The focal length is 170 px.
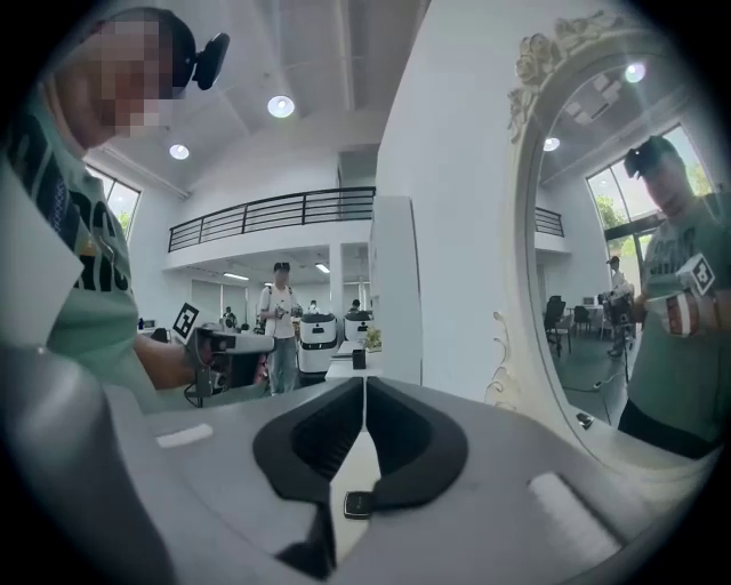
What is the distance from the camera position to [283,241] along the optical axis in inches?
118.75

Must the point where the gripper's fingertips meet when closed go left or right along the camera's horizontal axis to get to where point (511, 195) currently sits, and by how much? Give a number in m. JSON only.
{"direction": "right", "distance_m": 0.276}

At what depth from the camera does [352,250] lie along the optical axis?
333.1 cm

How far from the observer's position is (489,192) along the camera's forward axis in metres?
0.321

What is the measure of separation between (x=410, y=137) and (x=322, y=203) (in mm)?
2730

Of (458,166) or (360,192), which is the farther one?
(360,192)

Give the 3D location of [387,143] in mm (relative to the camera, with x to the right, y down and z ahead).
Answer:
(225, -1550, 1465)

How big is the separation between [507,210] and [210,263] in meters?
5.217

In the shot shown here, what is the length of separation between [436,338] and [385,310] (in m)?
0.325

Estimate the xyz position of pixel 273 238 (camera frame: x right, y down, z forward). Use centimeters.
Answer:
(-179.5, -104.0, 303.1)

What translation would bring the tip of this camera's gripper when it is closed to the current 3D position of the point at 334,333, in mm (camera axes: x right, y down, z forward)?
(-436, 517, 2214)

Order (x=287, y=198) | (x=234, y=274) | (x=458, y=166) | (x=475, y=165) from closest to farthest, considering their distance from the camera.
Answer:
1. (x=475, y=165)
2. (x=458, y=166)
3. (x=287, y=198)
4. (x=234, y=274)

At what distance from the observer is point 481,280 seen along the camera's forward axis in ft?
1.308

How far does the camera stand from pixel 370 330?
3.691 ft

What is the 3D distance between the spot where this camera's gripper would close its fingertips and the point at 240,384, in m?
0.246

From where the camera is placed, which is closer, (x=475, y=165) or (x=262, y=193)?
(x=475, y=165)

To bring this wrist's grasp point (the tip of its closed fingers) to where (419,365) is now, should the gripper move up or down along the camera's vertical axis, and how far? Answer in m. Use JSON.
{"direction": "down", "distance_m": 0.379}

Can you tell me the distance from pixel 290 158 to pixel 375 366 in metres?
4.549

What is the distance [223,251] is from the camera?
308.0 centimetres

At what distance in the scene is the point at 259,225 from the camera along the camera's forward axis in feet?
10.344

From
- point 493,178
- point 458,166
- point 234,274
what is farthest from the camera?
point 234,274

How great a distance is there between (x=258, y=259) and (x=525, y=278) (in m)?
4.384

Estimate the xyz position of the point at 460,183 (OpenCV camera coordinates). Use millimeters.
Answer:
(287, -330, 435)

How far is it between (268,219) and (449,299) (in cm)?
377.3

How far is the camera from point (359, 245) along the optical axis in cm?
303.8

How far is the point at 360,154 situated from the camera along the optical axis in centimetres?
344.9

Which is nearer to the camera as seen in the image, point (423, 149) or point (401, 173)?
point (423, 149)
